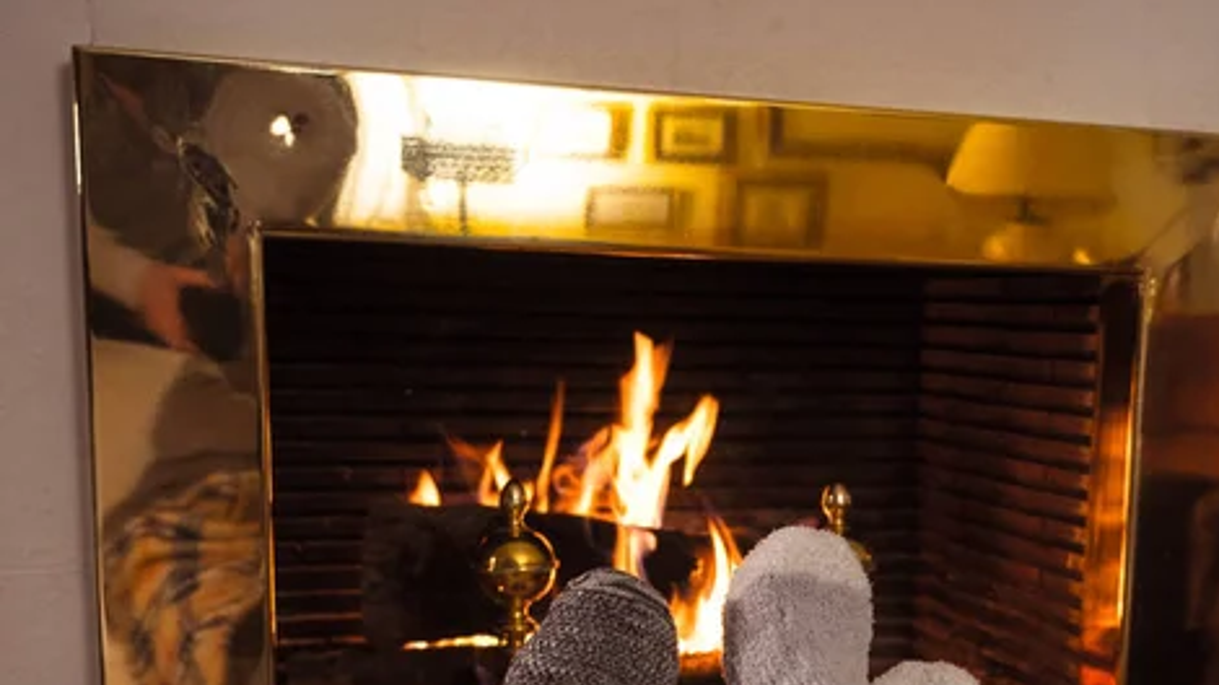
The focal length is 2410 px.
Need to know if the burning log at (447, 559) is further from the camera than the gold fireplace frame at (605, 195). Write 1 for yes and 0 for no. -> 1
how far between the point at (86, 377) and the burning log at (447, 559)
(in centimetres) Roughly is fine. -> 45 centimetres
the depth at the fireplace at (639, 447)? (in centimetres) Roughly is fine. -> 202 centimetres
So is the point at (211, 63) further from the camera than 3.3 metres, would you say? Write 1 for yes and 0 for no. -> 0
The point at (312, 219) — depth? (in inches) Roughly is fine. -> 63 inches
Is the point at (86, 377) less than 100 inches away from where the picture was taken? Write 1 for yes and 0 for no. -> 1
